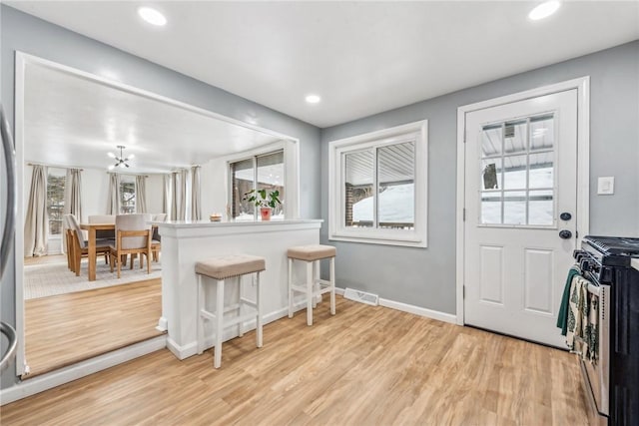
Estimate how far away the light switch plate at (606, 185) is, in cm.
197.2
